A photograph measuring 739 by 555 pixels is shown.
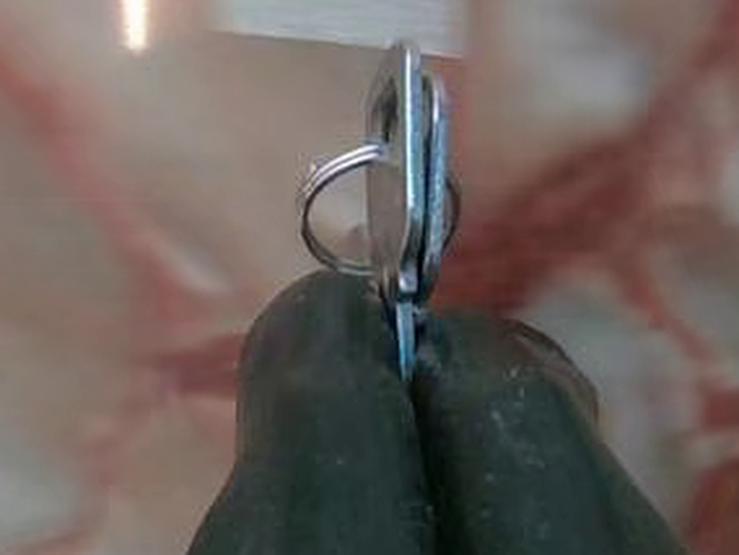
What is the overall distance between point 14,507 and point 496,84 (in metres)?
0.139

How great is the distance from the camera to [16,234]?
0.176 m

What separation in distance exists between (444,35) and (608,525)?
0.245ft

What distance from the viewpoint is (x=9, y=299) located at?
18.4 centimetres

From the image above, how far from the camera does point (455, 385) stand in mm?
77

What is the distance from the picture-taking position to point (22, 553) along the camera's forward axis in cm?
21.4

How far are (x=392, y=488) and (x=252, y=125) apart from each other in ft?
0.282

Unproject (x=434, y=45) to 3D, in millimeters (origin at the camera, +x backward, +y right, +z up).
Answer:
(-126, 8, 28)

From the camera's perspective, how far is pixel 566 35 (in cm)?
11.8

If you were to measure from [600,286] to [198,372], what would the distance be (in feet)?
0.228

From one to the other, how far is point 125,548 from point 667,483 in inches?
4.21

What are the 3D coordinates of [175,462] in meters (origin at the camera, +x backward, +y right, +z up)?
(-0.180, -0.034, -0.032)

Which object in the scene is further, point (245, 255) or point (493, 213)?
point (245, 255)

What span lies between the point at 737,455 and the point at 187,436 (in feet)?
0.291

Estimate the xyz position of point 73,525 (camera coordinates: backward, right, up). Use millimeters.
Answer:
(-202, -58, -48)

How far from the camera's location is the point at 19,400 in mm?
194

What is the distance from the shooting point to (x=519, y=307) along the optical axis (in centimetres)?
13.6

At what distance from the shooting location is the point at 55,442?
19.4 centimetres

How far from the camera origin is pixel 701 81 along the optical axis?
114 mm
